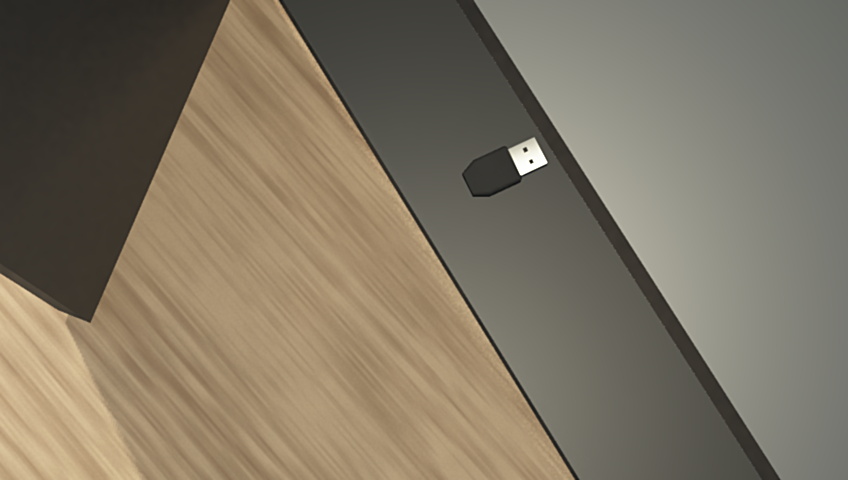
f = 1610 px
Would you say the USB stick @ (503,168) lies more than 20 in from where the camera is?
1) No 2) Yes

2

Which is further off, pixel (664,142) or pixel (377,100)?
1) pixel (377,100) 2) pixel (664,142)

1

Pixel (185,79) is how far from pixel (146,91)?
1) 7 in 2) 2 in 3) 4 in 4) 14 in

2

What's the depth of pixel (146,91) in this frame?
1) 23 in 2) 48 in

1

